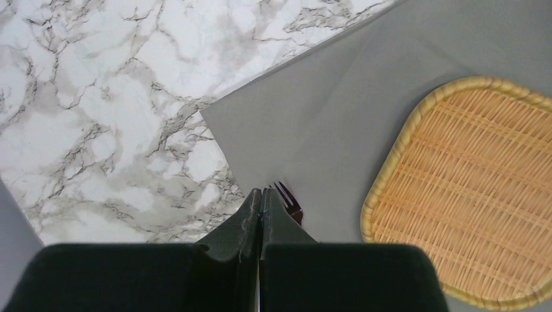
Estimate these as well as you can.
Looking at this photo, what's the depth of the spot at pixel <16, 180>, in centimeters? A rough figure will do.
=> 35 cm
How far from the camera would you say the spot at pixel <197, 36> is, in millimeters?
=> 284 mm
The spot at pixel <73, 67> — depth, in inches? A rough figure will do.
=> 12 in
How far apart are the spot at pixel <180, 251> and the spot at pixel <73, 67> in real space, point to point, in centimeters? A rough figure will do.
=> 37 cm
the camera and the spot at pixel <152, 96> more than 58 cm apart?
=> no
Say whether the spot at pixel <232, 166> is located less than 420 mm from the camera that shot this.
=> yes
